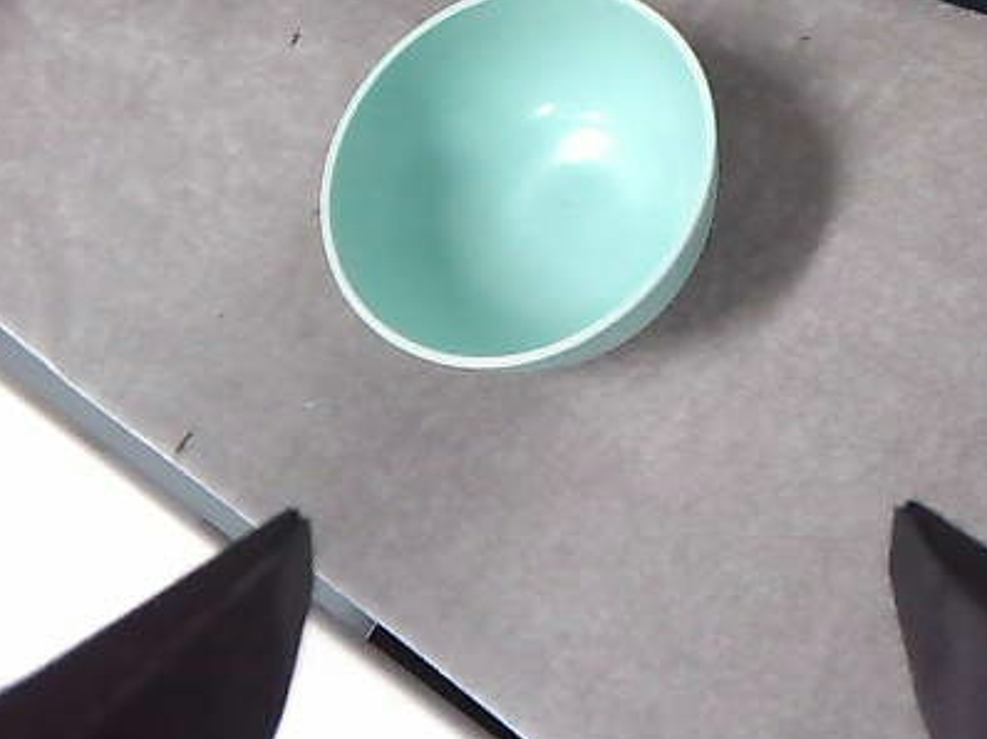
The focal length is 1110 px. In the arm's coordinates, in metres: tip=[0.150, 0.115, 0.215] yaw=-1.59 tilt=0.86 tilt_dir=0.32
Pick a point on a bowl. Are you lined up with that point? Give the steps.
Bowl: at (522, 172)
Spot straight below the gripper: (868, 680)
Error right in the picture: about -0.095 m
Error up in the picture: about 0.157 m
Picture right, in the arm's axes = (cos(yaw), sin(yaw)) = (cos(-1.59), sin(-1.59)) = (-0.019, -1.000)
Picture up, in the arm's axes = (-sin(yaw), cos(yaw)) = (1.000, -0.019)
Move = error right * picture right + error up * picture up = -0.095 * (-0.019, -1.000) + 0.157 * (1.000, -0.019) = (0.159, 0.092) m
Target = tip + move = (0.150, 0.115) + (0.159, 0.092) = (0.309, 0.207) m
Length of the move = sqrt(0.159^2 + 0.092^2) = 0.184 m
Lined up (within 0.02 m)? 0.184 >= 0.02, so no
